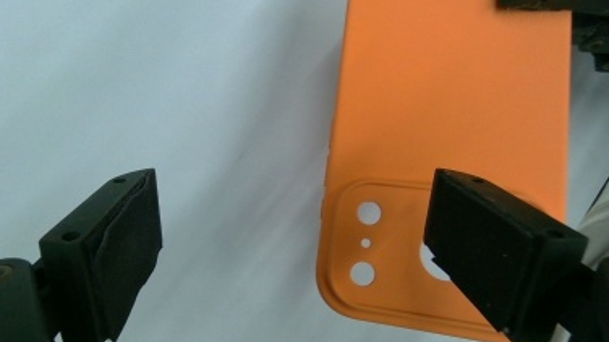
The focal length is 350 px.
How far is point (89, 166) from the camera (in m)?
0.164
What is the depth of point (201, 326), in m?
0.175
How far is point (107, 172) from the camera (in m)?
0.166
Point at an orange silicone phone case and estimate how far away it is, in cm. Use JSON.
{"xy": [452, 102], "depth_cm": 12.1}
